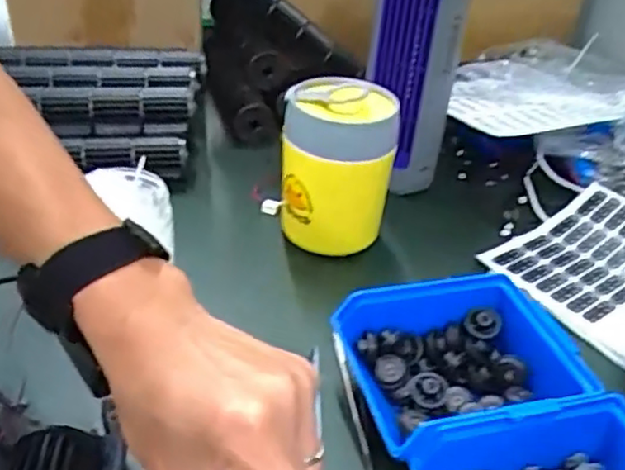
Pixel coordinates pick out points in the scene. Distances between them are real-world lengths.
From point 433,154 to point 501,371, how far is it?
11.17 inches

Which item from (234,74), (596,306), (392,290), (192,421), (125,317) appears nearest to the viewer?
(192,421)

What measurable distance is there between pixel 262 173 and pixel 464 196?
220mm

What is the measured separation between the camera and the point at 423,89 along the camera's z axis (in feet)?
2.096

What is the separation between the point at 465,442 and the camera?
35.7cm

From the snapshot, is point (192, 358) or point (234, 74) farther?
point (234, 74)

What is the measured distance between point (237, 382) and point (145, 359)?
0.149 feet

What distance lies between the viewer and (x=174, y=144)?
64.1 centimetres

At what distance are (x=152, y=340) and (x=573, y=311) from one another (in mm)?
376

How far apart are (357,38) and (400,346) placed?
75.2cm

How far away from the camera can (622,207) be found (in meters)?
0.651

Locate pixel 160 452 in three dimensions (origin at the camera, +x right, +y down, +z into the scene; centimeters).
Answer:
(-6.5, 9.3, 28.0)

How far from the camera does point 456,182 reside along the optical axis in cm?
72.4

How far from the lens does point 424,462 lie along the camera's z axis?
353 mm

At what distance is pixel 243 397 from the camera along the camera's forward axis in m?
0.265

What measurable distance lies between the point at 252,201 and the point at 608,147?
368 mm

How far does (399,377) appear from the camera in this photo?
0.442m

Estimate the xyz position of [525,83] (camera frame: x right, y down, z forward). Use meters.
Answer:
(0.246, -0.175, 0.762)

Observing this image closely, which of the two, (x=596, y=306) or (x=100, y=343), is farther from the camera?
(x=596, y=306)

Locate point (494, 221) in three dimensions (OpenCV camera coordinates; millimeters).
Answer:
(184, -13, 661)

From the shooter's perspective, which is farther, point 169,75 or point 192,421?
point 169,75

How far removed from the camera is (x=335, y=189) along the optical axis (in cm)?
53.6

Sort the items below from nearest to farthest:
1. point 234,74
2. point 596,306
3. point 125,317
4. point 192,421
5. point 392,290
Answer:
point 192,421 → point 125,317 → point 392,290 → point 596,306 → point 234,74
